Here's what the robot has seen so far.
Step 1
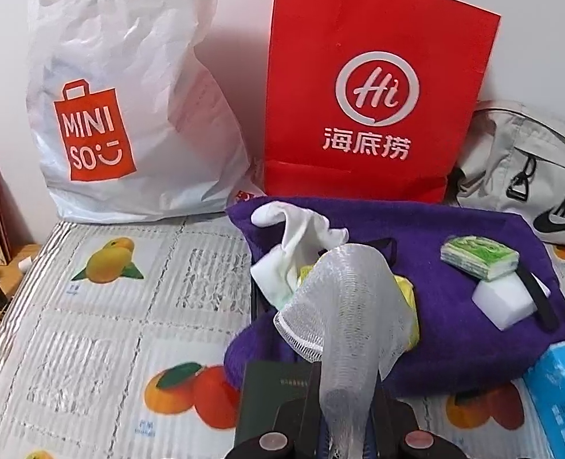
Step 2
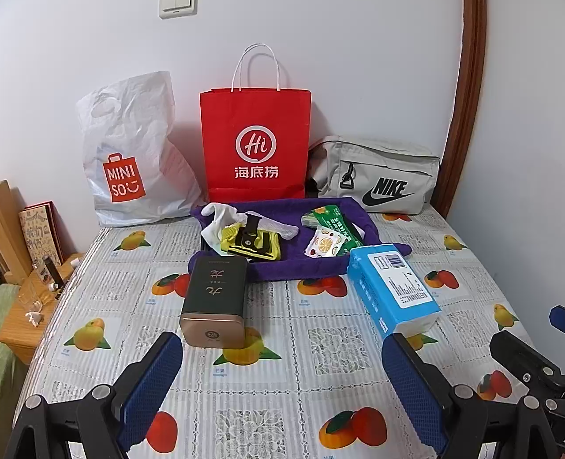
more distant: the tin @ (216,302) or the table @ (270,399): tin
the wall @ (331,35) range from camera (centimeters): 54.4
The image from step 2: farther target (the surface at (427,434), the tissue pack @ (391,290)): tissue pack @ (391,290)
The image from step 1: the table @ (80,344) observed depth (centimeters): 27.3
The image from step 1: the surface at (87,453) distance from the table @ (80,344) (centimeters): 10.2
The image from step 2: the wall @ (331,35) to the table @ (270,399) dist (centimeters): 75.6
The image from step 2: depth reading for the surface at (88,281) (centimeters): 40.8
